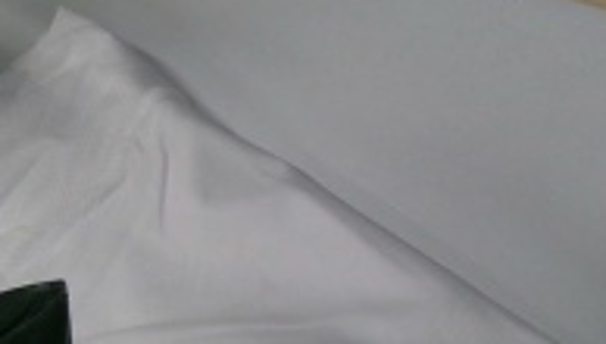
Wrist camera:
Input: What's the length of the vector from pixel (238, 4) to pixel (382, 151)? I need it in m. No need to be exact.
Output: 0.12 m
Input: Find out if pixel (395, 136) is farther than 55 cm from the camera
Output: No
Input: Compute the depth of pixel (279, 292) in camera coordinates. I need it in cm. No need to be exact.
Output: 20 cm
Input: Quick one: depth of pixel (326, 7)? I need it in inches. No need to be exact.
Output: 12 in
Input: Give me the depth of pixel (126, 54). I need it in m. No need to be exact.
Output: 0.31 m
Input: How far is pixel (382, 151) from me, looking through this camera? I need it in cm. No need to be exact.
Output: 23 cm
